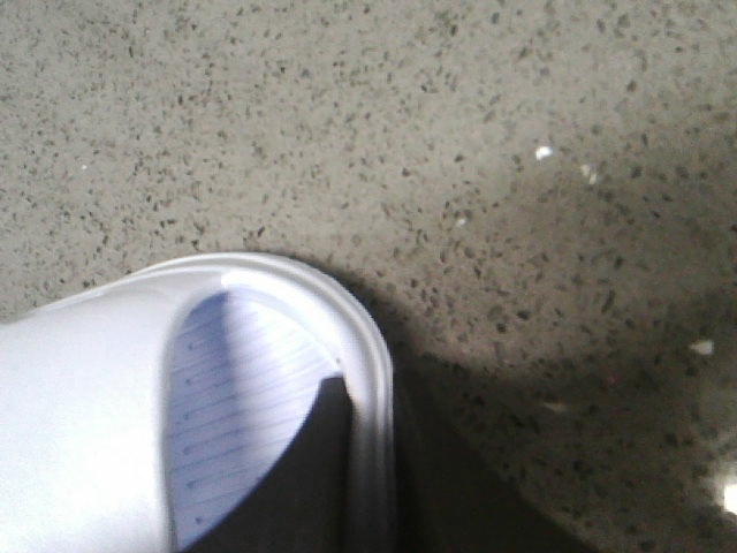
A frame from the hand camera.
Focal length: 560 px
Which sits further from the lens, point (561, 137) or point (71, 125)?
point (71, 125)
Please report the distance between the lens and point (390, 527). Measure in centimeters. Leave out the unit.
8.8
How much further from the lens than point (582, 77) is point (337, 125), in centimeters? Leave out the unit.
2.5
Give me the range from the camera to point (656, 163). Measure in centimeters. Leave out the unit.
12.1
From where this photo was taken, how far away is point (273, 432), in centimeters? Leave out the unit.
13.7
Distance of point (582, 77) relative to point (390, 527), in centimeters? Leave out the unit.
10.5
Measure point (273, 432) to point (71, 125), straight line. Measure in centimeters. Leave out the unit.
13.9
